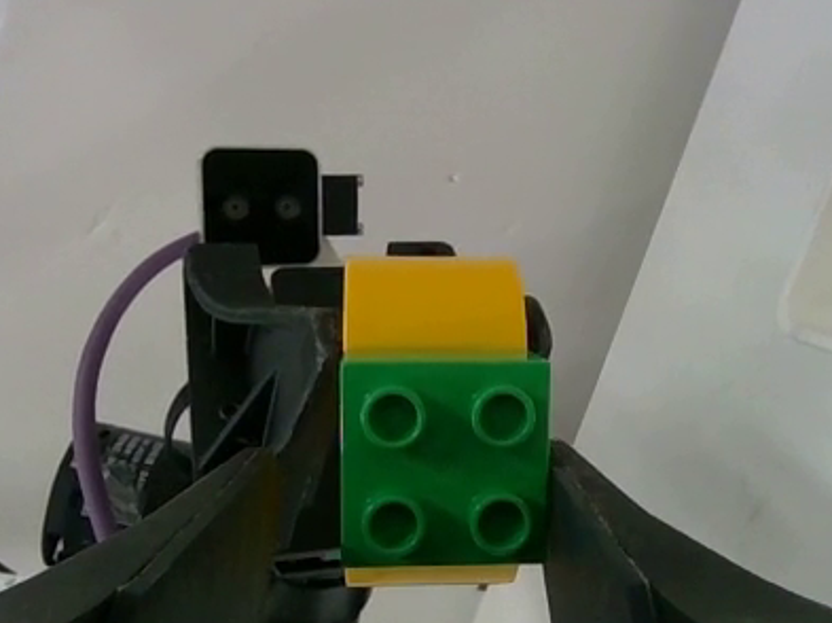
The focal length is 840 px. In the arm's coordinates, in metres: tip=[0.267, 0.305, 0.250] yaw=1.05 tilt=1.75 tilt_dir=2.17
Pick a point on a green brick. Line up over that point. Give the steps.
Green brick: at (447, 465)
Going straight down, the gripper lands: right of the image
Gap right in the image ≈ 0.010 m (as if seen from straight overhead; perspective puts the point's pixel left of the landing spot)
Gap up in the image ≈ -0.018 m
Image right, in the arm's axes = (cos(yaw), sin(yaw)) = (cos(1.05), sin(1.05)) = (0.498, 0.867)
Image up, in the arm's axes = (-sin(yaw), cos(yaw)) = (-0.867, 0.498)
Move = gap right * image right + gap up * image up = 0.010 * (0.498, 0.867) + (-0.018) * (-0.867, 0.498) = (0.021, 0.000) m
New position = tip + move = (0.267, 0.305) + (0.021, 0.000) = (0.288, 0.305) m
Distance to move = sqrt(0.021^2 + 0.000^2) = 0.021 m
Lined up before the move (within 0.02 m)? 0.021 >= 0.02, so no
